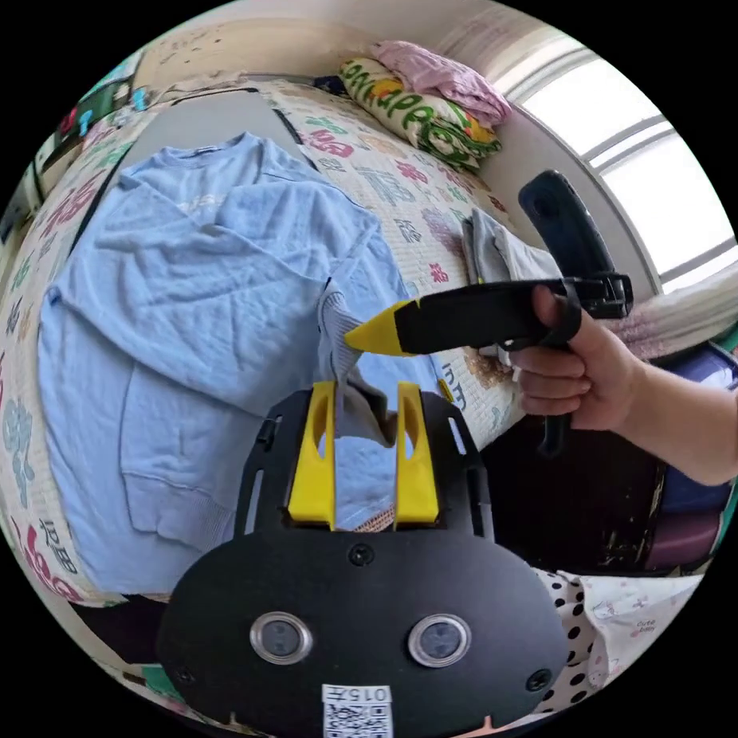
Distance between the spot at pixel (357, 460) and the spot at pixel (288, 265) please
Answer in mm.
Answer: Approx. 267 millimeters.
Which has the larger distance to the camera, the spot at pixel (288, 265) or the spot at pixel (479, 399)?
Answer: The spot at pixel (479, 399).
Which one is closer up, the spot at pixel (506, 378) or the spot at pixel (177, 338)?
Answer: The spot at pixel (177, 338).
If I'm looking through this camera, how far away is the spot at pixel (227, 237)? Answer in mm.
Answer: Approx. 240 millimeters.
